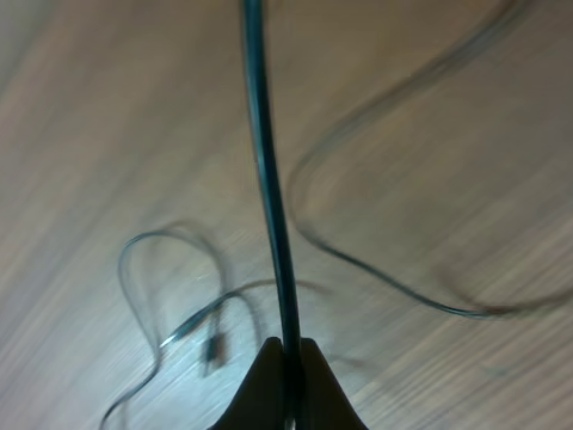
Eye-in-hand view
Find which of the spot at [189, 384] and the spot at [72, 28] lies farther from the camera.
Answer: The spot at [72, 28] is the more distant one.
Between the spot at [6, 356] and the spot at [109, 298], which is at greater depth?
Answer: The spot at [6, 356] is further away.
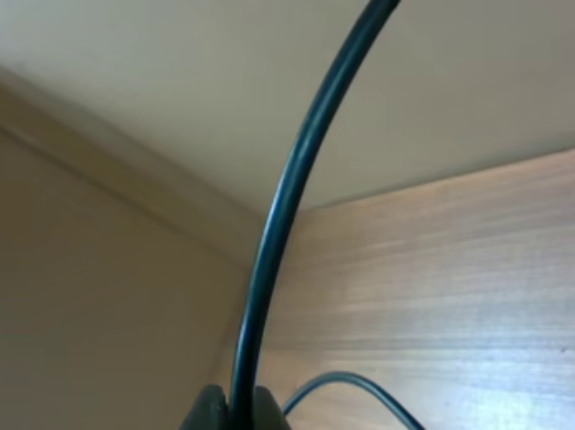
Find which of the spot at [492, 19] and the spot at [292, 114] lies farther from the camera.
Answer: The spot at [292, 114] is the more distant one.
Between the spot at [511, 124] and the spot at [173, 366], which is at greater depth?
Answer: The spot at [173, 366] is further away.
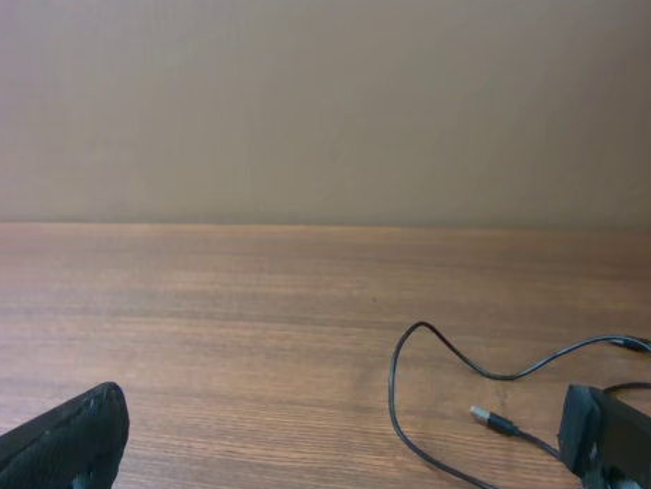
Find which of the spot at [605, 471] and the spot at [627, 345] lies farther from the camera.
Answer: The spot at [627, 345] is the more distant one.
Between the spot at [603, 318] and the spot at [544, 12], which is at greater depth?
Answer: The spot at [544, 12] is further away.
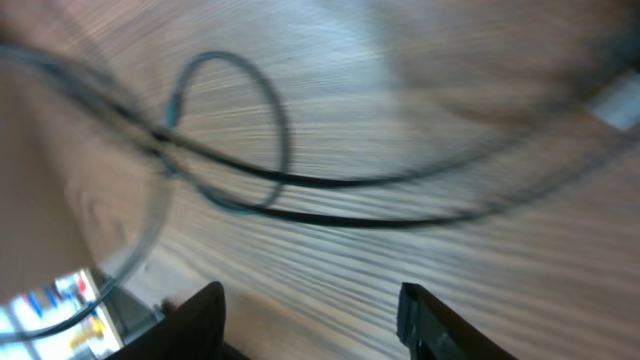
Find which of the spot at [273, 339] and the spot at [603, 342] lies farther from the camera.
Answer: The spot at [273, 339] is the more distant one.
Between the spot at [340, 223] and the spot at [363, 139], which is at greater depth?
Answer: The spot at [340, 223] is further away.
